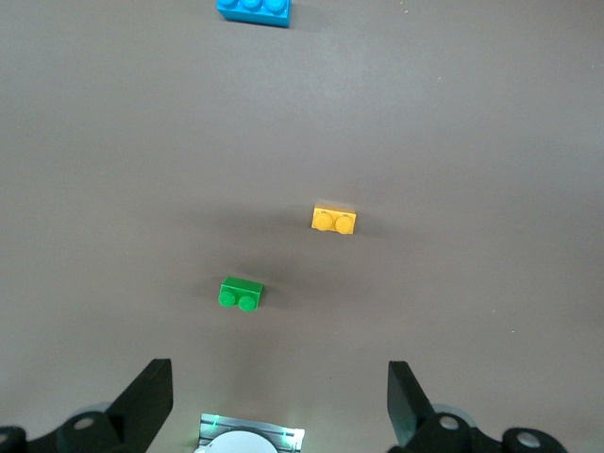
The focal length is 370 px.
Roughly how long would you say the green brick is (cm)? 6.3
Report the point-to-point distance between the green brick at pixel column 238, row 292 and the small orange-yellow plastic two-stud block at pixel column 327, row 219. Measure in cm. 18.6
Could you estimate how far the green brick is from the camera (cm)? 58.5
